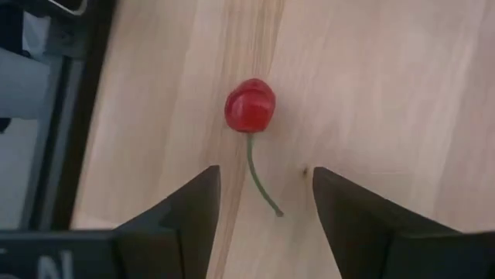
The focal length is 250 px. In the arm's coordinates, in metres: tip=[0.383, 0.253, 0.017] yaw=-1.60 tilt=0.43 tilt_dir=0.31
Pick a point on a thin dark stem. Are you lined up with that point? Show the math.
Thin dark stem: pixel (267, 198)
Going straight down, the gripper lands at: (273, 175)
Offset right in the image ≈ -0.004 m
Offset up in the image ≈ -0.012 m
Image right, in the arm's axes = (cos(yaw), sin(yaw)) = (cos(-1.60), sin(-1.60)) = (-0.029, -1.000)
Image up, in the arm's axes = (-sin(yaw), cos(yaw)) = (1.000, -0.029)
Move = offset right × image right + offset up × image up = -0.004 × (-0.029, -1.000) + (-0.012) × (1.000, -0.029) = (-0.012, 0.004) m
Target = tip + move = (0.383, 0.253) + (-0.012, 0.004) = (0.371, 0.257) m
Distance to move = √((-0.012)² + 0.004²) = 0.013 m
Lined up (within 0.02 m)? 0.013 < 0.02, so yes
